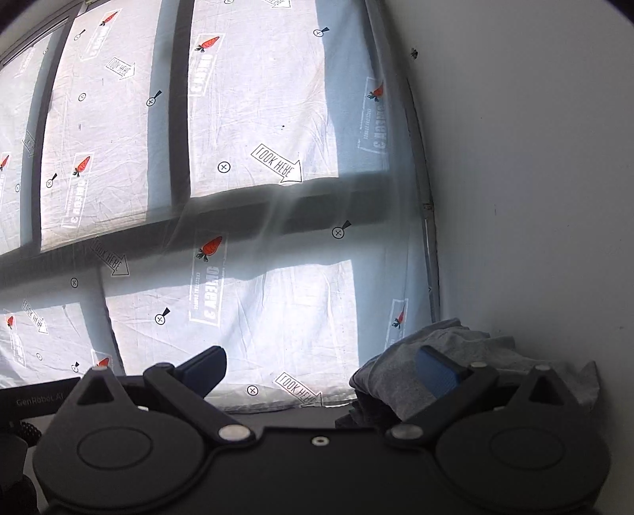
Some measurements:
### How far is the white wall near (535, 178) located from the crumpled grey garment near (400, 384) in inches? Answer in JSON.
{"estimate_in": 14}

### How far is the spot at pixel (133, 335) located from the spot at pixel (511, 342) in inches? Answer in JSON.
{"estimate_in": 32}

### How far is the spot at pixel (391, 251) located from the spot at pixel (457, 300) in inches? Answer in JSON.
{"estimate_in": 7}

### How far is the spot at pixel (115, 289) located from the spot at pixel (107, 339) in inches? Answer in JSON.
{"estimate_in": 6}

### What's the depth to the white wall near (535, 178) in inches? Answer in JSON.
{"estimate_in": 13}

### Hey, which is nearer the camera, the crumpled grey garment near (400, 384) or the spot at pixel (107, 339)? Answer in JSON.
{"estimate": "crumpled grey garment near (400, 384)"}

